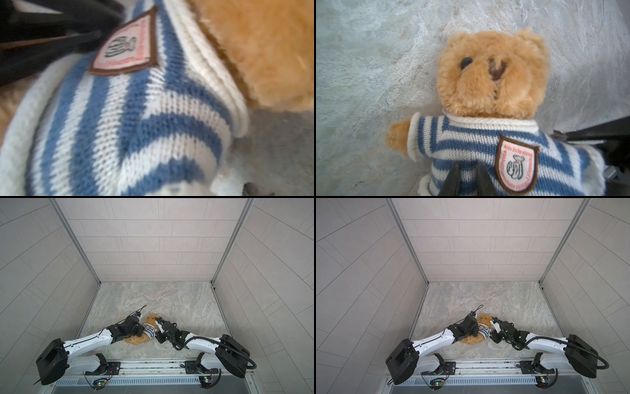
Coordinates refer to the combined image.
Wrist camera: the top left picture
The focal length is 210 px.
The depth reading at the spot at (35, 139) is 9.6 cm.
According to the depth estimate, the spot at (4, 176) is 9.3 cm from the camera.
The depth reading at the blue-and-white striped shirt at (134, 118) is 7.9 cm.
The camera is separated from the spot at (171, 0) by 9.2 cm.
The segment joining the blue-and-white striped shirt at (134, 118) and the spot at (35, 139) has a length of 4.3 cm.
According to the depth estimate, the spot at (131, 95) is 8.3 cm from the camera.
